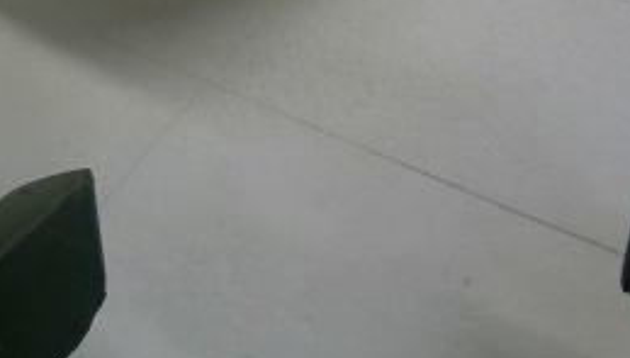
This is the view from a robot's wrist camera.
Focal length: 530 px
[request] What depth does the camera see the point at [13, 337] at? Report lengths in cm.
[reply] 6.7 centimeters
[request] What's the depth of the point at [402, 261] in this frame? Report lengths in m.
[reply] 0.146 meters
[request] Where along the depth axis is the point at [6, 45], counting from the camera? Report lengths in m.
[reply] 0.226 meters
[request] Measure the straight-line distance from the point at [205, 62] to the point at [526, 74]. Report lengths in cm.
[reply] 11.5 centimeters
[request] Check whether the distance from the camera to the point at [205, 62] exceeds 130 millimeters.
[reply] yes
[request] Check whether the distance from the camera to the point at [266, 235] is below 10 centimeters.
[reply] no
